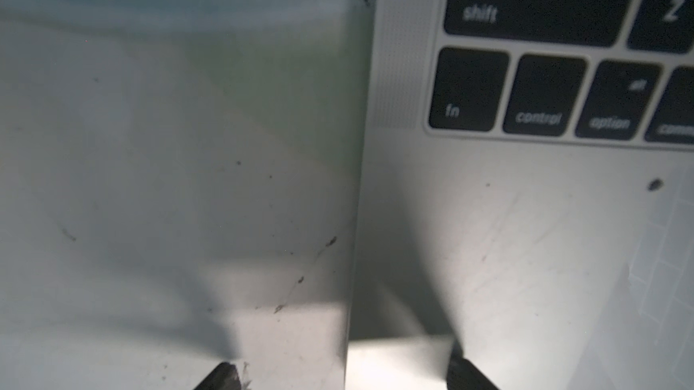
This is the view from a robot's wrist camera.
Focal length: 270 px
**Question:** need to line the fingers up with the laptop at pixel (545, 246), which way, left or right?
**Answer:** right

